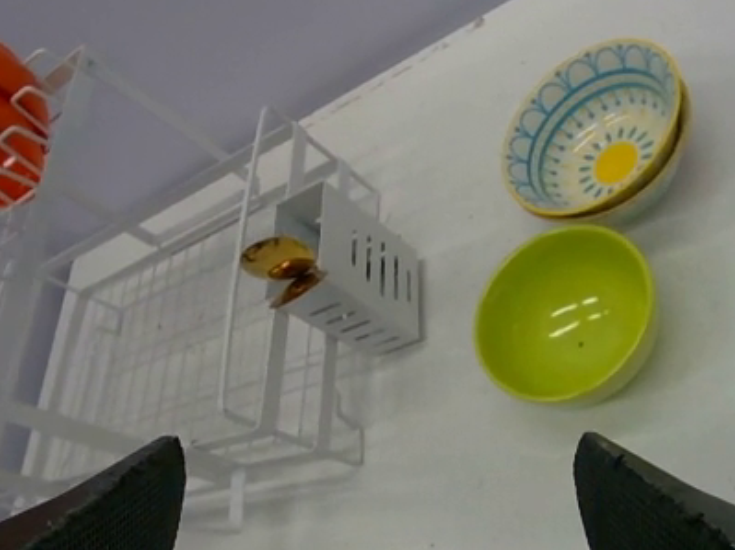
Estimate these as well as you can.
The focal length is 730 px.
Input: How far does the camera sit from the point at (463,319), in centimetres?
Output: That's 53.4 centimetres.
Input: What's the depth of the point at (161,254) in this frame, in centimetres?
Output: 78.6 centimetres, roughly.
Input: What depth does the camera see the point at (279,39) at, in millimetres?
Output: I'd say 744 millimetres.
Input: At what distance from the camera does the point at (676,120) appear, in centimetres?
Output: Roughly 41.5 centimetres.
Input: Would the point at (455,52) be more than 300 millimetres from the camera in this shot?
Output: Yes.
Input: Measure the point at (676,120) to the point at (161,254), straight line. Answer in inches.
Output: 21.5 inches
